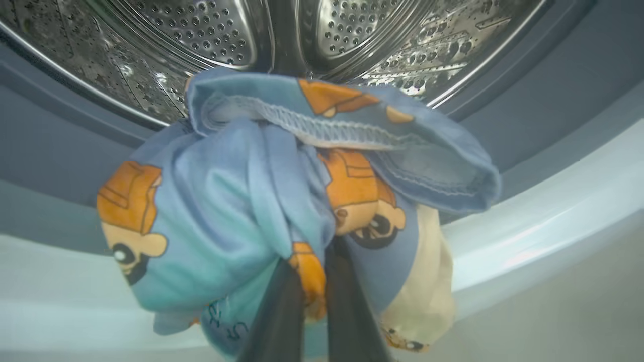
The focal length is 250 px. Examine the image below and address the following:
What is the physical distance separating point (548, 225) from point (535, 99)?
3.37 inches

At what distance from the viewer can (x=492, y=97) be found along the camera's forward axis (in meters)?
0.147

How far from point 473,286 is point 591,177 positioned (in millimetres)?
100

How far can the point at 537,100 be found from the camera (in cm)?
12.5

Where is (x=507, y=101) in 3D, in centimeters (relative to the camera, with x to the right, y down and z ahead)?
(10.7, -4.2, 13.9)

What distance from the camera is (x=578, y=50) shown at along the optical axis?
0.110 m

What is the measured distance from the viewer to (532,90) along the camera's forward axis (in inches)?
5.02

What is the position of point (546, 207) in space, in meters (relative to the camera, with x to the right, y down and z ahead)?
(0.140, 0.020, 0.147)

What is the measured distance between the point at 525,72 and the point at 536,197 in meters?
0.072

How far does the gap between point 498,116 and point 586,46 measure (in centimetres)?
4.8

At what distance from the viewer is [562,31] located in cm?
11.6

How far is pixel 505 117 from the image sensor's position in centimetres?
13.8

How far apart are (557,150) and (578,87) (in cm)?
3.0

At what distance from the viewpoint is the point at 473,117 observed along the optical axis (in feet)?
0.511

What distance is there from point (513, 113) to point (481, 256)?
0.318ft

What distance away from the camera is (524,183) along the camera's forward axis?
13.0cm

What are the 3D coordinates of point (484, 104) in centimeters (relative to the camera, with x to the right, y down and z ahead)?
(10.2, -4.3, 15.1)

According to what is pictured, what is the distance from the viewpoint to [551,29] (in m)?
0.120
